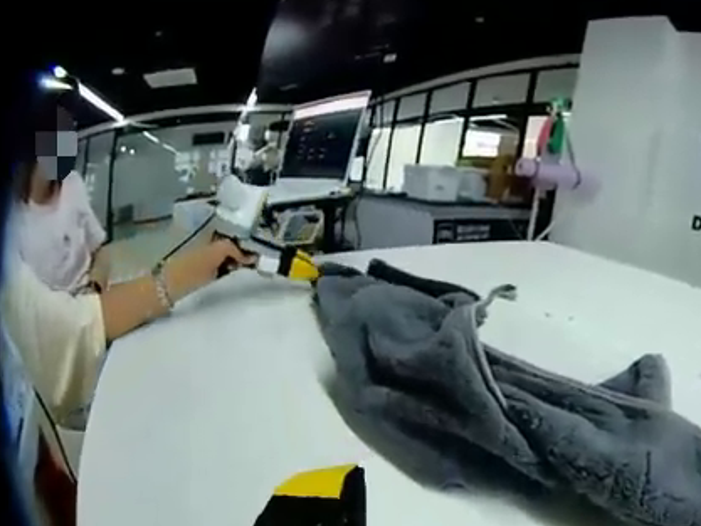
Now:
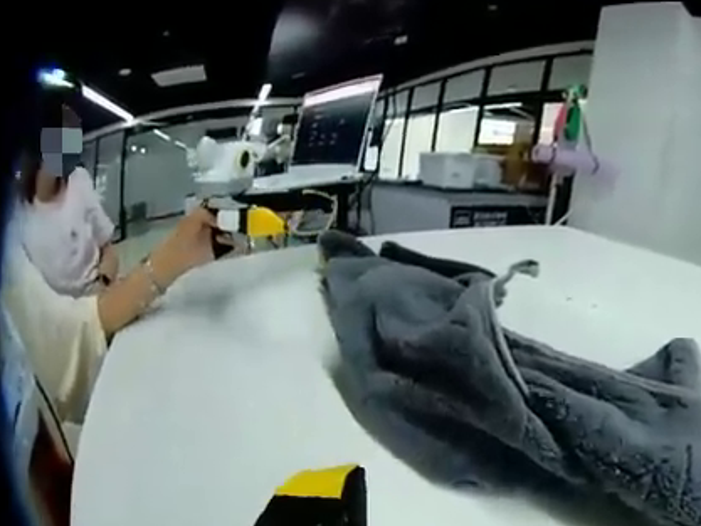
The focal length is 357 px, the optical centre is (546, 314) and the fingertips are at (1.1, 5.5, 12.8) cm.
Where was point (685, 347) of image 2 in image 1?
[653, 363]
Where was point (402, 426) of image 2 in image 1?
[395, 434]
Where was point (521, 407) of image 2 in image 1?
[500, 419]
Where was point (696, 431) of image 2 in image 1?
[658, 439]
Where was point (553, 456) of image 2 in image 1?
[528, 461]
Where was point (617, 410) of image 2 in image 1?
[586, 421]
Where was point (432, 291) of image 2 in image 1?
[420, 311]
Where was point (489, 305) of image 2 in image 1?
[472, 328]
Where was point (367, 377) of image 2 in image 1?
[361, 391]
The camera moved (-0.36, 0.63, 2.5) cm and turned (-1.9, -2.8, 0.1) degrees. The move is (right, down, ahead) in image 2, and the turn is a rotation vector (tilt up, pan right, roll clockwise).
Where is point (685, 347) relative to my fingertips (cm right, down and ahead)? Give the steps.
Match in image 1: (653, 363)
Lens distortion: too large to triangulate
Estimated depth ≈ 28.0 cm
Right of the camera ≈ 11.5 cm
Down from the camera ≈ 2.7 cm
Offset = (right, down, depth) - fingertips = (11.5, 2.7, 28.0) - (1.1, 5.5, 12.8) = (10.4, -2.8, 15.2) cm
If I closed now, would that point be between the fingertips? no
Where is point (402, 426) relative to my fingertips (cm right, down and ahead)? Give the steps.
Match in image 1: (395, 434)
Lens distortion: too large to triangulate
Estimated depth ≈ 19.1 cm
Right of the camera ≈ -8.5 cm
Down from the camera ≈ 6.6 cm
Offset = (right, down, depth) - fingertips = (-8.5, 6.6, 19.1) - (1.1, 5.5, 12.8) = (-9.6, 1.1, 6.3) cm
If I closed now, would that point be between the fingertips? no
